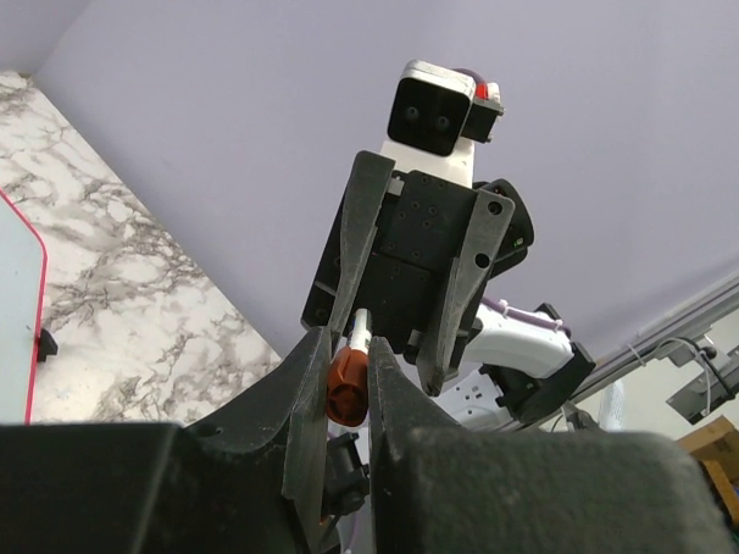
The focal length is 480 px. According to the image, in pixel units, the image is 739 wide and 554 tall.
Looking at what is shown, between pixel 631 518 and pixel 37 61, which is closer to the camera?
pixel 631 518

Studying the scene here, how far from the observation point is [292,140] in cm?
81.8

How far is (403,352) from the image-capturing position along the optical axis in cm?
26.2

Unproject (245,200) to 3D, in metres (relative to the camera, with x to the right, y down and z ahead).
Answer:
(-0.222, -0.136, 0.855)

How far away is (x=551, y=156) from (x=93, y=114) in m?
0.790

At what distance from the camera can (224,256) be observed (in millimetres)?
888

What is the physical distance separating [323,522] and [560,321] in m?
0.400

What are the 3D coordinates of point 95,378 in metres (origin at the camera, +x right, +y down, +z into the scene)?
(-0.317, 0.118, 0.543)

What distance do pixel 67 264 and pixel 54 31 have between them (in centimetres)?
43.8

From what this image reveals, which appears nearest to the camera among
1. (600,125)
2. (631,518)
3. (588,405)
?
(631,518)

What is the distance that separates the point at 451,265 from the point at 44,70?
914 millimetres

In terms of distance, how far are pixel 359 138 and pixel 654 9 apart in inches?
18.39

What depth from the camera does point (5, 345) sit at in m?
0.430

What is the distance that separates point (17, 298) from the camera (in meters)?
0.478

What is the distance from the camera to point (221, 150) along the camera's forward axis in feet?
2.739

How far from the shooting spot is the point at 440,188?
0.262 m

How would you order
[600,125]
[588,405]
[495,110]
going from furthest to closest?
[588,405], [600,125], [495,110]

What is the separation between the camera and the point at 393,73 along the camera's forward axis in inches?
30.26

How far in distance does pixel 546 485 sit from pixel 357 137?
812 millimetres

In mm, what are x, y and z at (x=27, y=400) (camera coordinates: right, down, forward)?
(-318, 115, 434)

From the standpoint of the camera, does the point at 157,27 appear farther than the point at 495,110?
Yes

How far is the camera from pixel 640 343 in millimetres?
816
